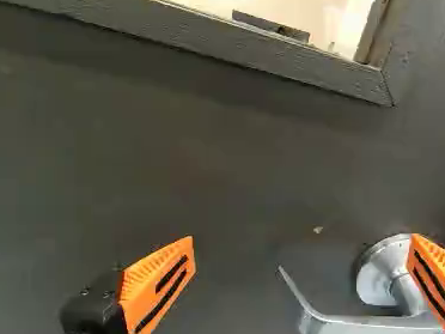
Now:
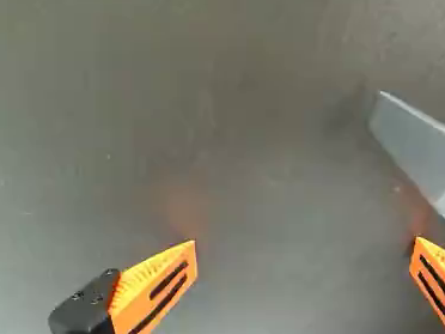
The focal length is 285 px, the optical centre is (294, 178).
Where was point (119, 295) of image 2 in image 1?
moved
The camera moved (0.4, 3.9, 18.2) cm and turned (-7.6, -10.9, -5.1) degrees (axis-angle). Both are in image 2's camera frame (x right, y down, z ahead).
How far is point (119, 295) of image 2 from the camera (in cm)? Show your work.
In image 1: it moved, so can't triangulate
Depth by eye ≈ 12.3 cm
